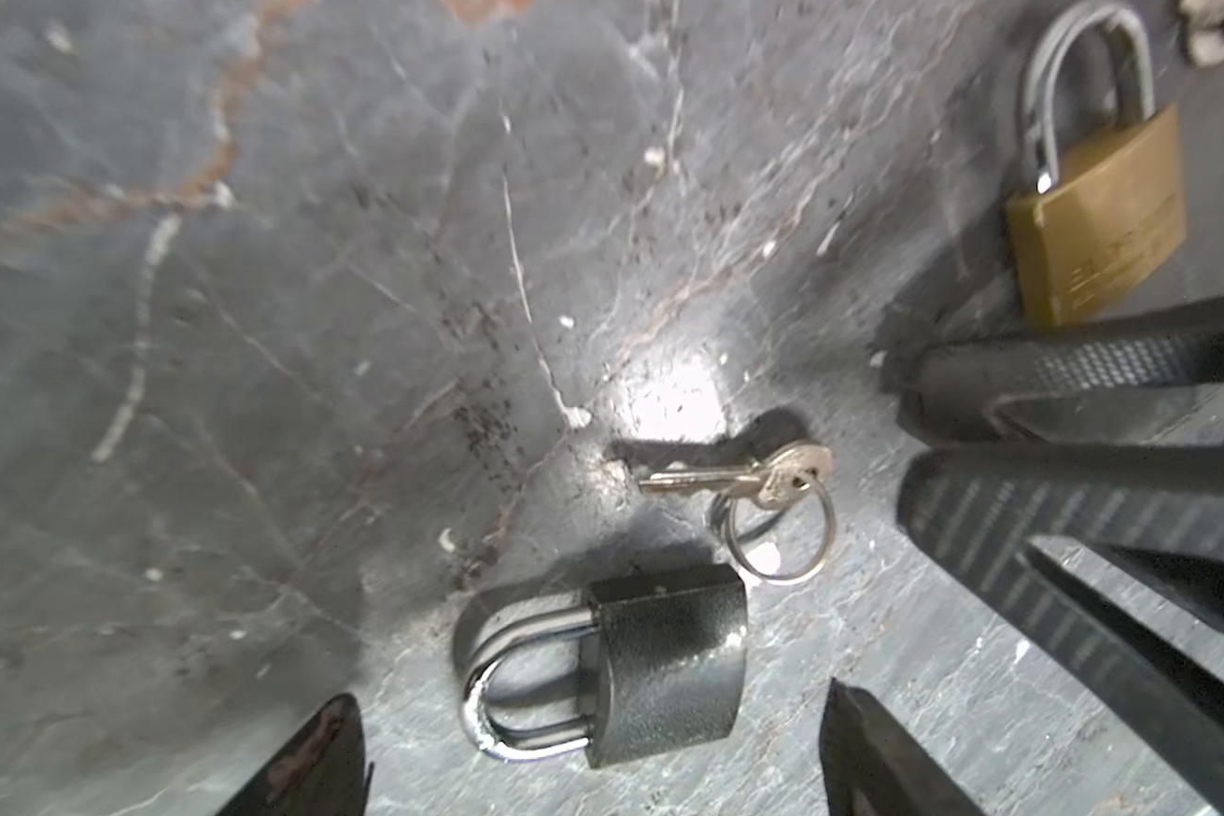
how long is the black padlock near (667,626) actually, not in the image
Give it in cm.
5.1 centimeters
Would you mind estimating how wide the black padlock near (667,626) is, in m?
0.030 meters
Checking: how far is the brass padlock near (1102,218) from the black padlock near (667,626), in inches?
4.2 inches
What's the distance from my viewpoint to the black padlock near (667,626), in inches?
4.2 inches
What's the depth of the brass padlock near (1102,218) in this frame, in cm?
11.6 centimeters
